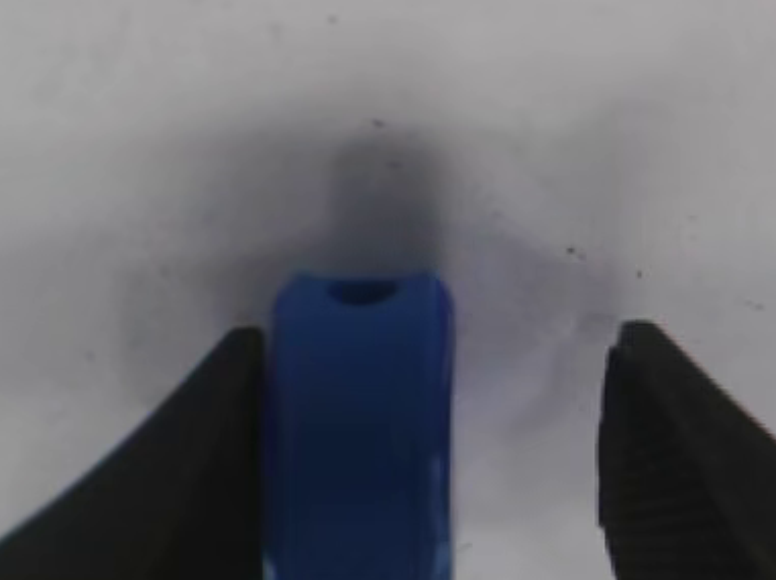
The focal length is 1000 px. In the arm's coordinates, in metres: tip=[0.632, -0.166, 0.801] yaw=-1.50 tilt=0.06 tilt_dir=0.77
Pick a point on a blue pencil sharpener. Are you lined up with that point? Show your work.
Blue pencil sharpener: pixel (361, 351)
Going straight down, the gripper lands at: (434, 355)
Offset right in the image ≈ -0.007 m
Offset up in the image ≈ 0.012 m
Image right, in the arm's axes = (cos(yaw), sin(yaw)) = (cos(-1.50), sin(-1.50)) = (0.071, -0.997)
Image up, in the arm's axes = (-sin(yaw), cos(yaw)) = (0.997, 0.071)
Move = offset right · image right + offset up · image up = -0.007 · (0.071, -0.997) + 0.012 · (0.997, 0.071) = (0.011, 0.008) m
Goal = tip + move = (0.632, -0.166) + (0.011, 0.008) = (0.643, -0.158) m
Distance to move = √(0.011² + 0.008²) = 0.014 m
Lined up (within 0.02 m)? 0.014 < 0.02, so yes
